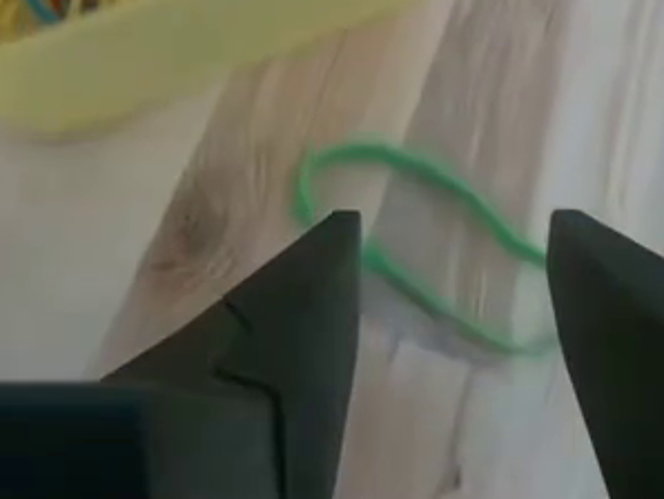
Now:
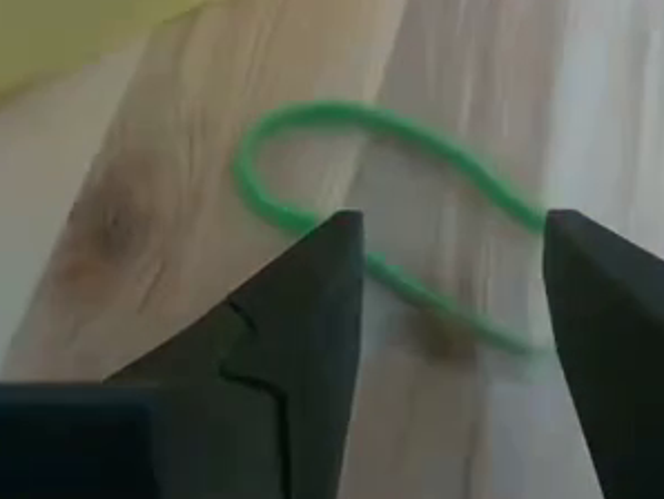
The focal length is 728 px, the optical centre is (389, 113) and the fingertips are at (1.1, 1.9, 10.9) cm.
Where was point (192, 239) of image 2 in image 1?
[256, 242]
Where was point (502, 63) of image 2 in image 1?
[505, 117]
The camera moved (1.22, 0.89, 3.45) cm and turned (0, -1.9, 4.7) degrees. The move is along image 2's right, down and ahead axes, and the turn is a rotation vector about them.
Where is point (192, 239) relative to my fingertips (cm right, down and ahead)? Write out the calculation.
Same point in image 1: (256, 242)
Lens distortion: small
With the camera's turn undone = (256, 242) rotated by (0, 1.9, -4.7) degrees = (292, 251)
Disparity in x = 292 - 192 = 100 px
Pixels from centre = 292 - 389 = -97 px
Depth = (focal length * move right - pixels from centre * move ahead) / disparity = (728 * 1.22 - (-97) * 3.45) / 100 = (888.16 - (-334.65)) / 100 = 1222.81 / 100 = 12.2 cm
Right of the camera = (x - centre x) * depth / focal length = (192 - 389) * 12.2 / 728 = -3.3 cm
Down from the camera = (y - centre y) * depth / focal length = (239 - 113) * 12.2 / 728 = 2.1 cm
Offset = (right, down, depth) - fingertips = (-3.3, 2.1, 12.2) - (1.1, 1.9, 10.9) = (-4.4, 0.2, 1.3) cm
If I closed now, would that point be between the fingertips? maybe
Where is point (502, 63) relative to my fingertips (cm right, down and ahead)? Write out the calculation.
Same point in image 1: (505, 117)
Lens distortion: small
With the camera's turn undone = (505, 117) rotated by (0, 1.9, -4.7) degrees = (530, 106)
Disparity in y = 106 - 63 = 43 px
Pixels from centre = 106 - 113 = -7 px
Depth = (focal length * move down - pixels from centre * move ahead) / disparity = (728 * 0.89 - (-7) * 3.45) / 43 = (647.92 - (-24.15)) / 43 = 672.07 / 43 = 15.6 cm
Right of the camera = (x - centre x) * depth / focal length = (502 - 389) * 15.6 / 728 = 2.4 cm
Down from the camera = (y - centre y) * depth / focal length = (63 - 113) * 15.6 / 728 = -1.1 cm
Offset = (right, down, depth) - fingertips = (2.4, -1.1, 15.6) - (1.1, 1.9, 10.9) = (1.3, -3.0, 4.7) cm
If I closed now, would that point be between the fingertips? no
